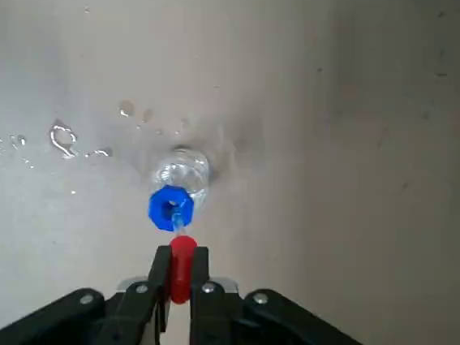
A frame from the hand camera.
- Do you know how wide the blue collar is?
- About 3.4 cm
- For my depth test, please say which of the red bulb and the blue collar is the farther object.
- The blue collar
